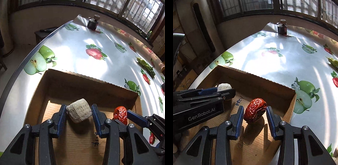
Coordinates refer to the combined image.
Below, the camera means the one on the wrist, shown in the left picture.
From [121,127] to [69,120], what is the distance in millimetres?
84

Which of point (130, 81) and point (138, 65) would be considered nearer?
point (130, 81)

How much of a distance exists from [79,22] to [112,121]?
48.5 centimetres

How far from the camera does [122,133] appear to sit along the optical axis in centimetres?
6.2

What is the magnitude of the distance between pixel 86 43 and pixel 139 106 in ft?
0.849

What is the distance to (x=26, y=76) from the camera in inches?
4.63

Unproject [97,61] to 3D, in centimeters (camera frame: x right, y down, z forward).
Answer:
(4.6, -6.2, 22.3)

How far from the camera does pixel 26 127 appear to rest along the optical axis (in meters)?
0.058

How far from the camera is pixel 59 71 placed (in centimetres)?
12.2

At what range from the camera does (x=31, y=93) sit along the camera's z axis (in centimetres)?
11.6

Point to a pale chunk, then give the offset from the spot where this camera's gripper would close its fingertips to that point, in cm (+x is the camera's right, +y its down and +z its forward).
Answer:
[78,112], offset (0.1, 0.2, -2.6)

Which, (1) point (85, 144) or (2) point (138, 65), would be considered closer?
(1) point (85, 144)

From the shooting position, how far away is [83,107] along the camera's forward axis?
107mm

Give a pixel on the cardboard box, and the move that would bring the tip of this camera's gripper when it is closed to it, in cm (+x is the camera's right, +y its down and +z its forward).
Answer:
(79,78), offset (0.1, -4.6, 0.1)

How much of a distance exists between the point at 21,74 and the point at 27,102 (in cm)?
5.3

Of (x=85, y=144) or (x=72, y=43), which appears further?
(x=72, y=43)

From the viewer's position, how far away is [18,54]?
1029 mm

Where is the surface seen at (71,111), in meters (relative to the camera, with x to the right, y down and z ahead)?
(-0.015, 0.041, 0.104)

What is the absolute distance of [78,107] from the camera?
0.346 feet
